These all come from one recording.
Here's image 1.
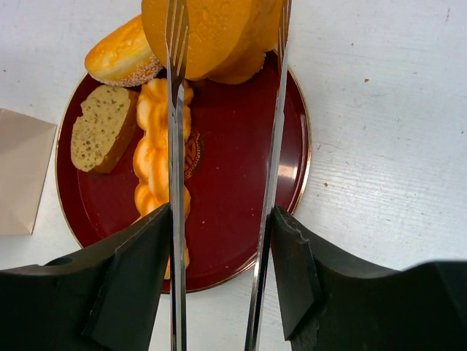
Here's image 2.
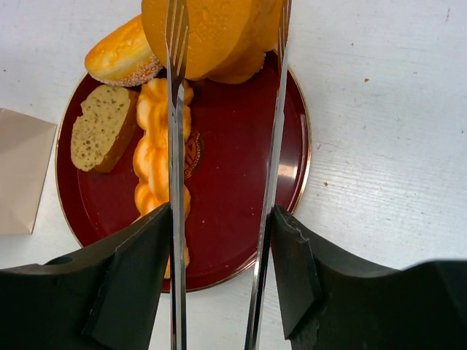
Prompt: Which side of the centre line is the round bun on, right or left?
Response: Left.

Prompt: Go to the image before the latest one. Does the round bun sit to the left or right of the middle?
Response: Left.

